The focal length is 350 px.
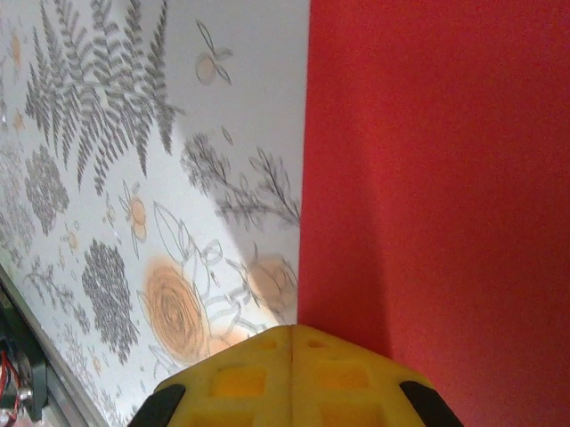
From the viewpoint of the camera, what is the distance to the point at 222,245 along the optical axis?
0.359 ft

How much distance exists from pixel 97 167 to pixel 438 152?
14.9 centimetres

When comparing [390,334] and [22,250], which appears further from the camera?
[22,250]

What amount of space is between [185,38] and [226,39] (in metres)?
0.019

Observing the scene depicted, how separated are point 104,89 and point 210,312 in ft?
0.336

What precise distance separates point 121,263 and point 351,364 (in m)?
0.124

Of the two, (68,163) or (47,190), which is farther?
(47,190)

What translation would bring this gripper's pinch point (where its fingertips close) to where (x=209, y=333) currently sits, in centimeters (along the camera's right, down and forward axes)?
(-2.8, 0.6, 2.8)

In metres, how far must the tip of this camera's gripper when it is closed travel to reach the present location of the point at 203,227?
0.047

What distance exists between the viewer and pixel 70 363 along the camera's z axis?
230mm

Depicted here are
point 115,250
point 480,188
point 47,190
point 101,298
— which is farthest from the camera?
point 47,190

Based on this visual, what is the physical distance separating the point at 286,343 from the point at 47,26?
0.194 metres

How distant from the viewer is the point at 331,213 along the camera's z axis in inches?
3.20

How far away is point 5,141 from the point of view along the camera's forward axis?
0.248 meters

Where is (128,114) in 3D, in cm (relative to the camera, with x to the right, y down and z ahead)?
(-6.2, -3.8, 13.4)

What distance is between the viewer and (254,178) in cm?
9.6

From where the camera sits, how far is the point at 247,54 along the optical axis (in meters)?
0.091

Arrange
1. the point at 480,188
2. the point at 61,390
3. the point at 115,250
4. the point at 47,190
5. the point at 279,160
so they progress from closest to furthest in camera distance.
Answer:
the point at 480,188
the point at 279,160
the point at 115,250
the point at 47,190
the point at 61,390

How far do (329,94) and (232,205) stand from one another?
0.143 ft

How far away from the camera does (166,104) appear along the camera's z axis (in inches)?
4.60

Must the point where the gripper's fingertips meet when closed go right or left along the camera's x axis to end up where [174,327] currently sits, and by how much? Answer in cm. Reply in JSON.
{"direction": "left", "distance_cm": 4.6}

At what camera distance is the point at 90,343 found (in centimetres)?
20.0

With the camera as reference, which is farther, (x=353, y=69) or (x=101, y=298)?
(x=101, y=298)

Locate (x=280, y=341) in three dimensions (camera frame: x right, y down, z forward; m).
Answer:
(-0.002, 0.030, 0.081)

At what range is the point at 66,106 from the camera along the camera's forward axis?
0.171 m

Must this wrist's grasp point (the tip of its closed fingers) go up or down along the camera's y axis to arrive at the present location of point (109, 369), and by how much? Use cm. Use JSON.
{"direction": "down", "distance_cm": 4.9}

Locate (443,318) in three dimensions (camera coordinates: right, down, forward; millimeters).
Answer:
(30, 20, 67)
